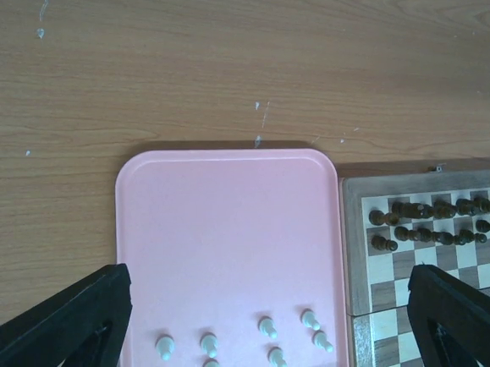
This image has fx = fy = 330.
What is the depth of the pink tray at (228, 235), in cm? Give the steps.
Real size ≈ 22.2 cm
Edges: (117, 260), (341, 257)
Apparent size = √((341 - 117)² + (260 - 257)²) = 224 px
Distance from the camera = focal length × real size / apparent size = 330 × 22.2 / 224 = 32.7 cm
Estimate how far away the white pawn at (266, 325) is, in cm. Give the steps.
Real size ≈ 2.3 cm
Edges: (261, 320), (277, 336)
Apparent size = √((277 - 261)² + (336 - 320)²) = 23 px
Distance from the camera = focal length × real size / apparent size = 330 × 2.3 / 23 = 33.0 cm
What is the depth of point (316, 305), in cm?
34.9
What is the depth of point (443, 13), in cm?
44.7
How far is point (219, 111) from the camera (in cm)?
33.7
